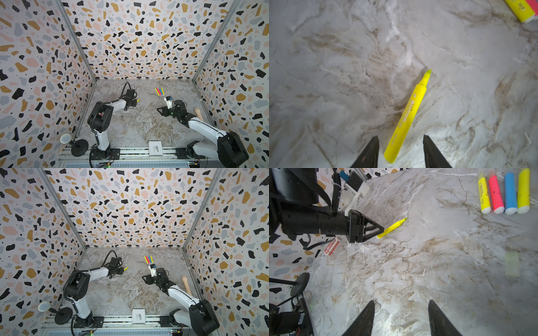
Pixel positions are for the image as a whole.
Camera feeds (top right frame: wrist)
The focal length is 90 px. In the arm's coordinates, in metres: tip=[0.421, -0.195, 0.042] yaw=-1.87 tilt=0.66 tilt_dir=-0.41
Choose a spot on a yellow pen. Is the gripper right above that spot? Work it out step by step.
Yellow pen: at (409, 113)
Spot straight below the gripper: (399, 138)
Offset right in the picture ≈ 0.011 m
Offset up in the picture ≈ 0.025 m
Picture right, in the arm's axes = (cos(yaw), sin(yaw)) = (cos(-1.87), sin(-1.87)) = (-0.295, -0.956)
Picture up, in the arm's axes = (-sin(yaw), cos(yaw)) = (0.956, -0.295)
Move = offset right × picture right + offset up × picture up = 0.011 × (-0.295, -0.956) + 0.025 × (0.956, -0.295) = (0.021, -0.018) m
Target = tip + move = (0.421, -0.195) + (0.021, -0.018) = (0.442, -0.213) m
Distance to move = √(0.021² + (-0.018)²) = 0.028 m
Lined up (within 0.02 m)? 0.028 ≥ 0.02, so no
